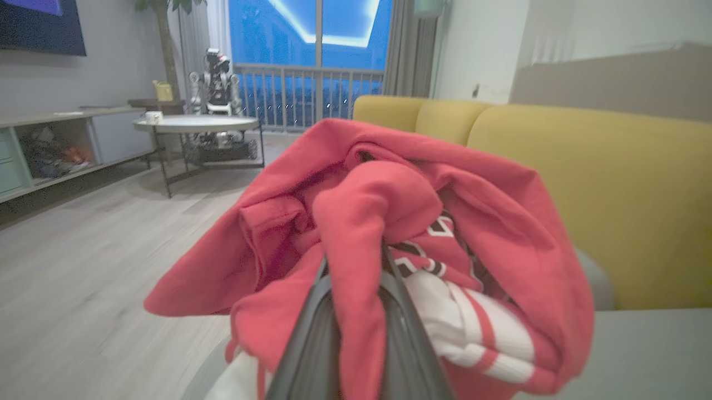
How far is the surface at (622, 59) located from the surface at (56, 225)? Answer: 2.52 metres.
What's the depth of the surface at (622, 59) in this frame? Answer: 0.88 metres.
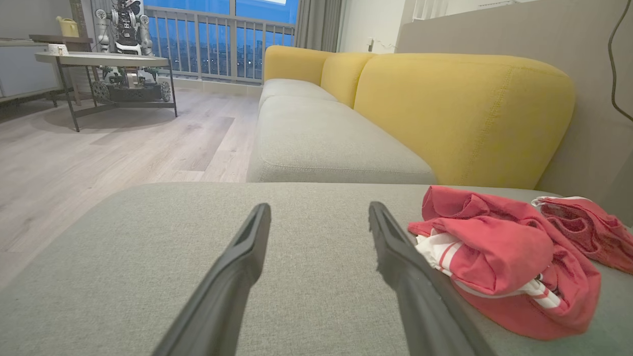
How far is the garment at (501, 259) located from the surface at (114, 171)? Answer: 1.43 metres.
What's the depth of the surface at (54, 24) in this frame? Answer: 1.99 metres.
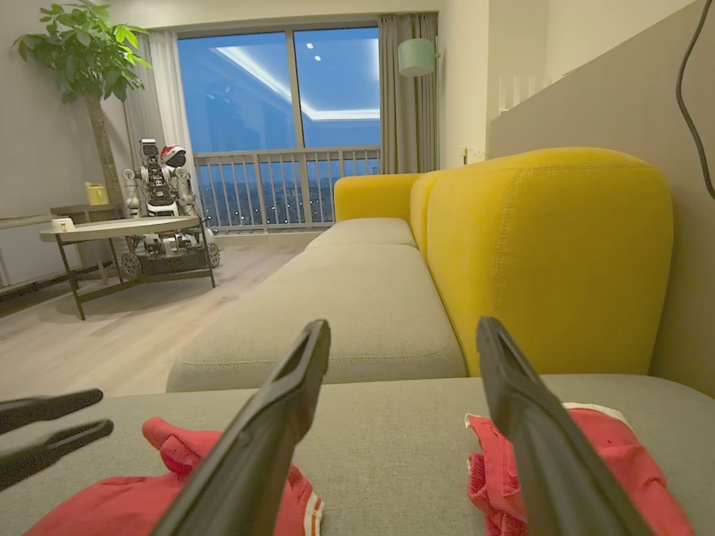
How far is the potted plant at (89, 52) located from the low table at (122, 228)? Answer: 1.56 metres.
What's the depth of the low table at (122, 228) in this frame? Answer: 1.88 metres.
